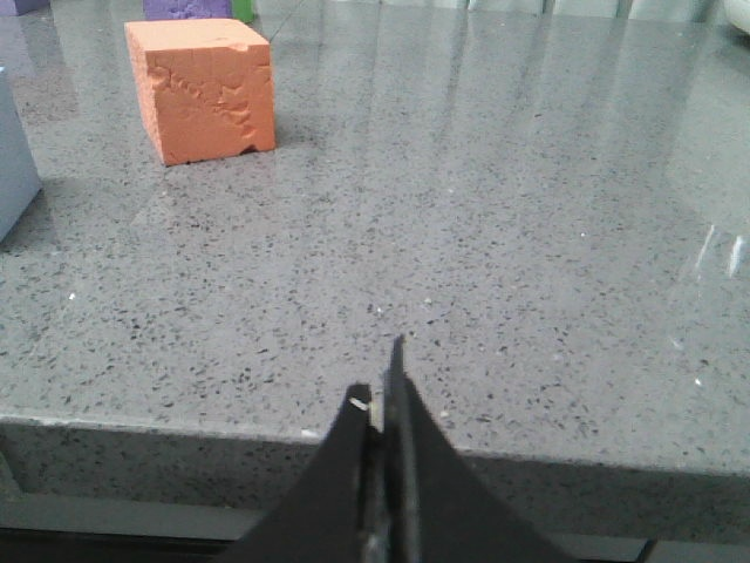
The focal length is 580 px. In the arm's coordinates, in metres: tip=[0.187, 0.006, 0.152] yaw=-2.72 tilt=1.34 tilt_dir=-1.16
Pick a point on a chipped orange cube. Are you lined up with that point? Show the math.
Chipped orange cube: at (202, 70)
Where the gripper would land, going straight down: (383, 556)
Error right in the picture ≈ -0.088 m
Error up in the picture ≈ 0.219 m
Picture right, in the arm's axes = (cos(yaw), sin(yaw)) = (cos(-2.72), sin(-2.72)) = (-0.912, -0.409)
Picture up, in the arm's axes = (-sin(yaw), cos(yaw)) = (0.409, -0.912)
Move = error right × picture right + error up × picture up = -0.088 × (-0.912, -0.409) + 0.219 × (0.409, -0.912) = (0.170, -0.164) m
New position = tip + move = (0.187, 0.006) + (0.170, -0.164) = (0.357, -0.158) m
Length of the move = √(0.170² + (-0.164)²) = 0.236 m
Lined up (within 0.02 m)? 0.236 ≥ 0.02, so no
